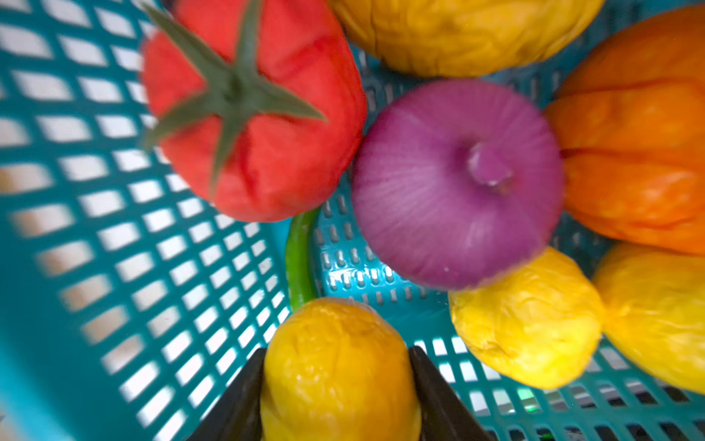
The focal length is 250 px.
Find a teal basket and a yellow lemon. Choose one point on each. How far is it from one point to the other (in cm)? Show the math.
Teal basket: at (143, 287), depth: about 8.1 cm
Yellow lemon: at (339, 391), depth: about 6.6 cm
Gap across the image: about 6.8 cm
Depth gap = 8.1 - 6.6 = 1.5 cm
Straight-line distance = sqrt(gap across the image^2 + depth gap^2) = sqrt(6.8^2 + 1.5^2) = 7.0 cm
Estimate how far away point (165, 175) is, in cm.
9.3
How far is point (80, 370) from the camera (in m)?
0.065
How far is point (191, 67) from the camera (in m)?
0.071
